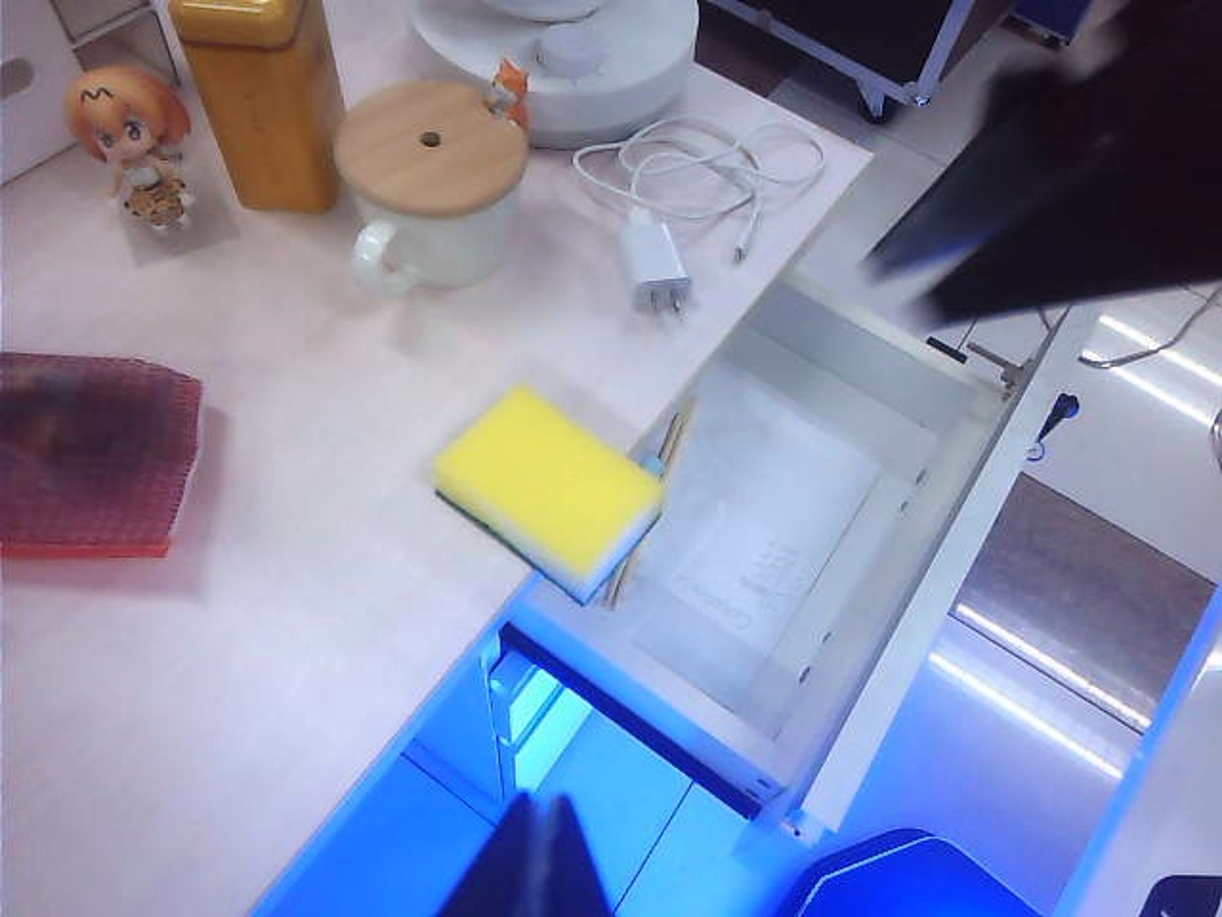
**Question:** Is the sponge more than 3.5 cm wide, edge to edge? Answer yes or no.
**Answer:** yes

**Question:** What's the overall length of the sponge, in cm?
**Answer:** 10.4 cm

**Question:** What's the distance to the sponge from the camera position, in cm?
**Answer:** 43.6 cm

